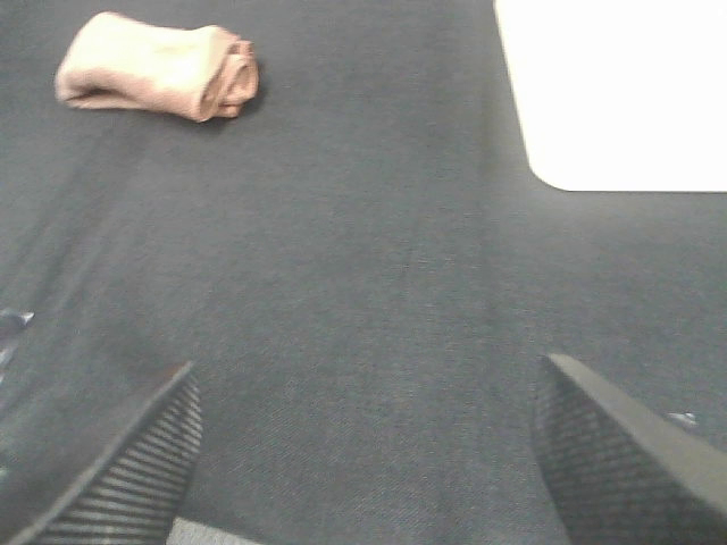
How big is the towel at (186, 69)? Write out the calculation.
Real size ≈ 17.0 cm
Edge pixels: (65, 56), (258, 78)
Size in pixels = √((258 − 65)² + (78 − 56)²) = 194 px
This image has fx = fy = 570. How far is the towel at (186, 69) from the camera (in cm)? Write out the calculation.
Depth = focal length × real size / size in pixels = 570 × 17.0 / 194 = 49.9 cm
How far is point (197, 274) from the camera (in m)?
0.403
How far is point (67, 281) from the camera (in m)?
0.400
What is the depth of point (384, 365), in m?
0.361
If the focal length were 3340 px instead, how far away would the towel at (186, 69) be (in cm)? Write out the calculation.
Depth = focal length × real size / size in pixels = 3340 × 17.0 / 194 = 292.7 cm
